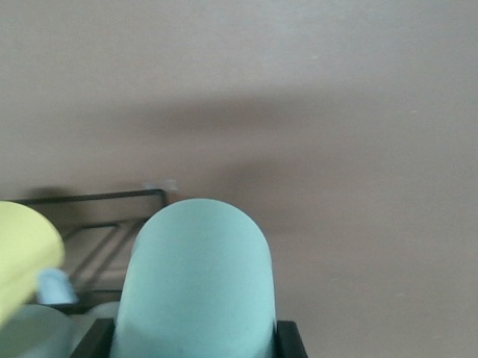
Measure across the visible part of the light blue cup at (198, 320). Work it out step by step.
True size ~ 5.6 cm
Edges: (117, 320), (274, 320)
Size in pixels = 274 - 117 = 157 px
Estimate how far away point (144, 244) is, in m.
0.170
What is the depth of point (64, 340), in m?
0.324
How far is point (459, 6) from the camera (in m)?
0.319
